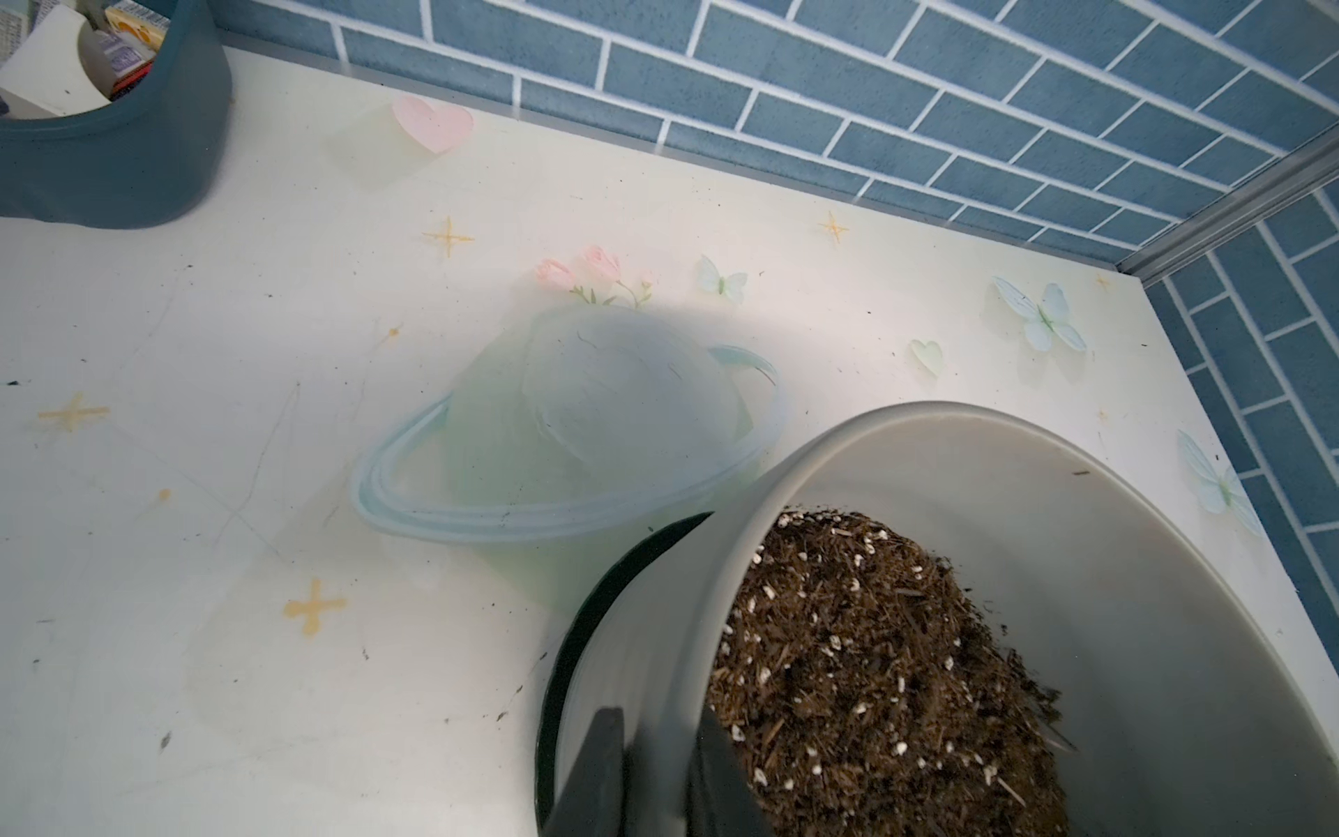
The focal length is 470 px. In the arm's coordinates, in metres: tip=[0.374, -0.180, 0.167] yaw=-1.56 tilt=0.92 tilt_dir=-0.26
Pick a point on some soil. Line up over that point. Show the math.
Soil: at (886, 719)
Where the gripper would land: (552, 685)
Gap right in the picture ≈ 0.106 m
Gap up in the picture ≈ -0.009 m
Picture right, in the arm's axes = (cos(yaw), sin(yaw)) = (cos(-1.56), sin(-1.56)) = (0.011, -1.000)
Picture up, in the arm's axes = (-sin(yaw), cos(yaw)) = (1.000, 0.011)
Move = gap right * picture right + gap up * picture up = 0.106 * (0.011, -1.000) + (-0.009) * (1.000, 0.011) = (-0.008, -0.106) m
Target = tip + move = (0.374, -0.180) + (-0.008, -0.106) = (0.366, -0.286) m
Distance to move = sqrt((-0.008)^2 + (-0.106)^2) = 0.106 m
Lined up to begin with (within 0.02 m)? 0.106 >= 0.02, so no
